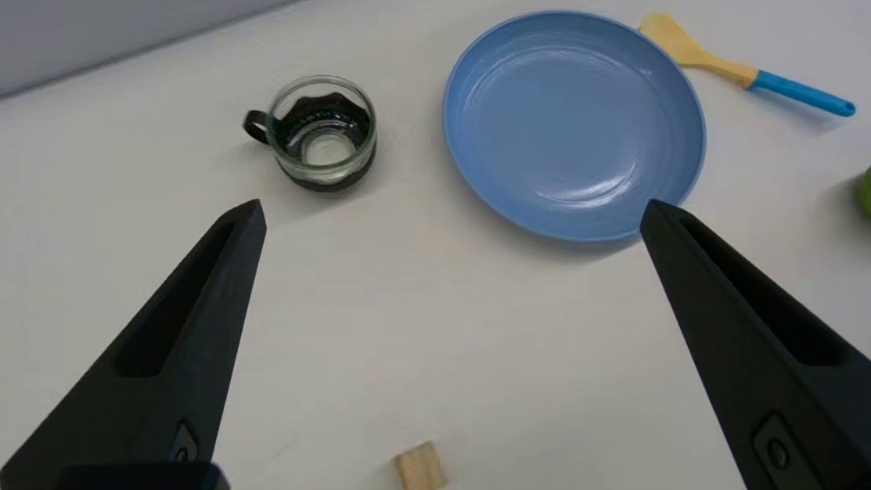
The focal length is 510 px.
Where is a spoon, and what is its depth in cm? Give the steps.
Pixel: (744, 71)
Endpoints: (640, 25), (826, 112)
Size in the image = √((826 − 640)² + (112 − 25)²) = 205 px
True size ≈ 17.0 cm
Distance from the camera = focal length × true size / size in the image = 510 × 17.0 / 205 = 42.3 cm
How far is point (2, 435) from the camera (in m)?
0.327
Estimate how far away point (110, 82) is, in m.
0.418
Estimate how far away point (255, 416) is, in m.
0.333
